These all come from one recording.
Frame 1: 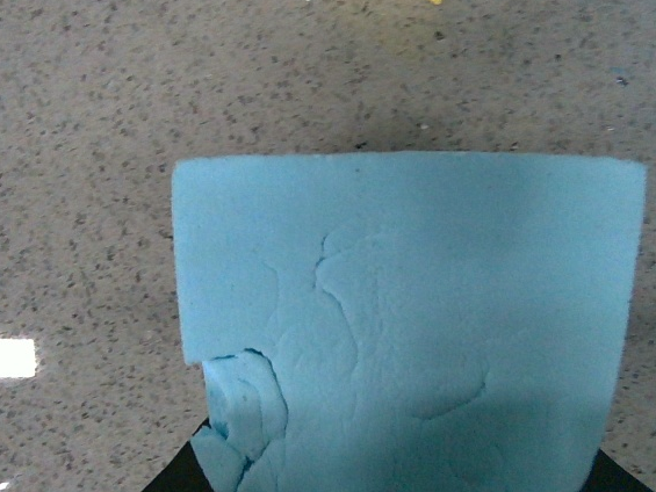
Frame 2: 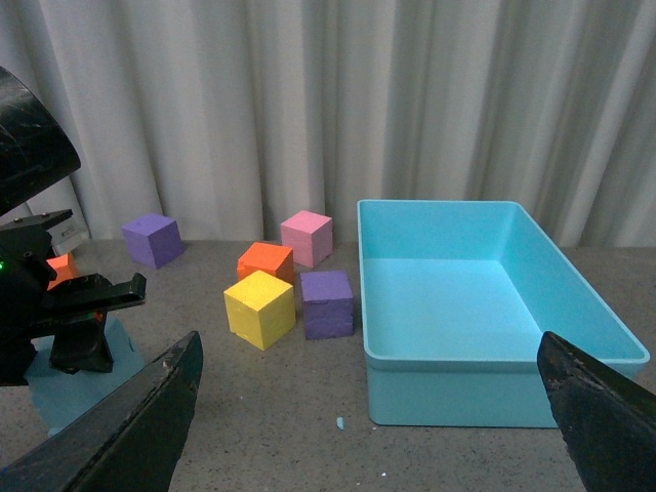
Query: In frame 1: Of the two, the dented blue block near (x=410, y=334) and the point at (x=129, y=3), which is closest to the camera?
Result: the dented blue block near (x=410, y=334)
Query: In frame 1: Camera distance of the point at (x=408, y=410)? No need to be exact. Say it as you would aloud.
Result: six centimetres
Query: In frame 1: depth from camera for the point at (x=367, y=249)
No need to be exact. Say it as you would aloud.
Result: six centimetres
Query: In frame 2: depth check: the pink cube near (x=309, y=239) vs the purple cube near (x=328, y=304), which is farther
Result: the pink cube
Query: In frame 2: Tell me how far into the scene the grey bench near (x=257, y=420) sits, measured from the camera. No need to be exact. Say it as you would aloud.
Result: forty centimetres
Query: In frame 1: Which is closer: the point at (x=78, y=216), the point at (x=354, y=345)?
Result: the point at (x=354, y=345)
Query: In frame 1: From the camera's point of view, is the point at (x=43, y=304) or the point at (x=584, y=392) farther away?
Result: the point at (x=43, y=304)
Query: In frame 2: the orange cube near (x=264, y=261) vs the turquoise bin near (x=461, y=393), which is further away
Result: the orange cube
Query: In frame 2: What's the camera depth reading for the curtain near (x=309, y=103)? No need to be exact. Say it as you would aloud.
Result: sixty-one centimetres
